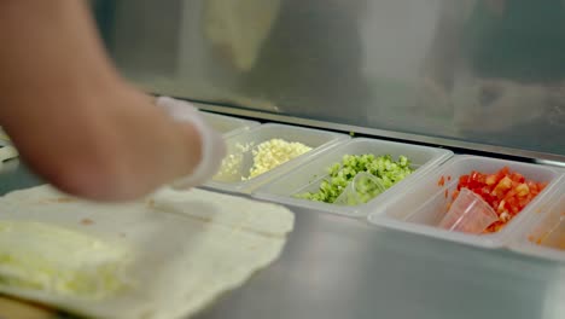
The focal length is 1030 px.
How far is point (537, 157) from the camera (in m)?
1.464
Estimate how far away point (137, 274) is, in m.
1.119
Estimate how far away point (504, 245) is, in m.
1.206
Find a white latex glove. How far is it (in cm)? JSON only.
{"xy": [207, 141], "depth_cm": 105.7}
